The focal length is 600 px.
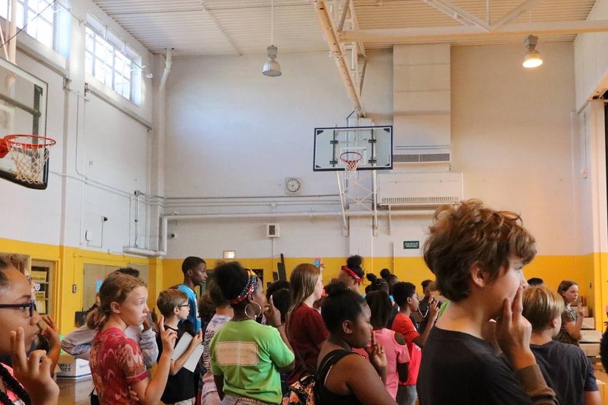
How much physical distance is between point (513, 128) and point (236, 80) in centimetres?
611

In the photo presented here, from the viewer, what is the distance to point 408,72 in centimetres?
1257

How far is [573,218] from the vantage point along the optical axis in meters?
11.8

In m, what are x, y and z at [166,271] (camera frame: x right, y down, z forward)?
(-3.03, 1.58, 13.75)

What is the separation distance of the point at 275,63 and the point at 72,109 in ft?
11.8

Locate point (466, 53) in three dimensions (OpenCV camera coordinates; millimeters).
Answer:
(3450, -3108, 12695)

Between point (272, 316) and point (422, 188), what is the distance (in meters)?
8.03

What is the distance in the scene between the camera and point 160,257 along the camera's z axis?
13.7 m

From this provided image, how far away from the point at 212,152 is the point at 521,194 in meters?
6.75

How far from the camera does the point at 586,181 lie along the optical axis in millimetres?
11205

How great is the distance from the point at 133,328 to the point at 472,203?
7.10ft

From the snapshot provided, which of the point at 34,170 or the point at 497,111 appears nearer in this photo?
the point at 34,170

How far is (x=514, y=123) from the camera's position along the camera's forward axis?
1233 centimetres

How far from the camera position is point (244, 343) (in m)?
3.01

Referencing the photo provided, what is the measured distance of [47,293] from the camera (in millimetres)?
10388

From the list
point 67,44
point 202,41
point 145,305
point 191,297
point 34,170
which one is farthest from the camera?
point 202,41

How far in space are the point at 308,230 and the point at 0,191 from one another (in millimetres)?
5920

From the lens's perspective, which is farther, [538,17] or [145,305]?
[538,17]

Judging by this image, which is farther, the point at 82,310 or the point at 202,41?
the point at 202,41

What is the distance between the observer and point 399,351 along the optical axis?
14.0 feet

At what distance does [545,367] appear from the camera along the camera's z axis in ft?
7.62

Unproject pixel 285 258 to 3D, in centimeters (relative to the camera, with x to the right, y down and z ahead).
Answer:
(-36, 123, 1307)

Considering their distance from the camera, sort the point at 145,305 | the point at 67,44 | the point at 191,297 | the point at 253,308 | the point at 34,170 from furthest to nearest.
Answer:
1. the point at 67,44
2. the point at 34,170
3. the point at 191,297
4. the point at 253,308
5. the point at 145,305
